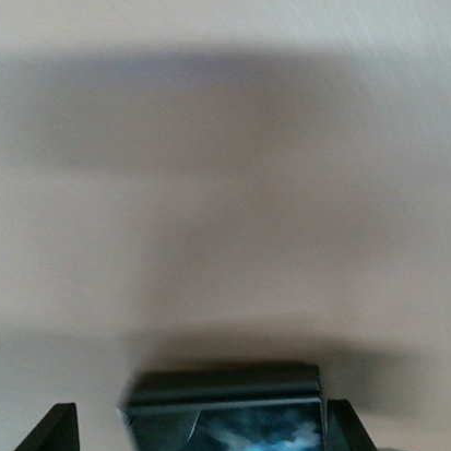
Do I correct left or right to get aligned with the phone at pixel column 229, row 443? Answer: Right.
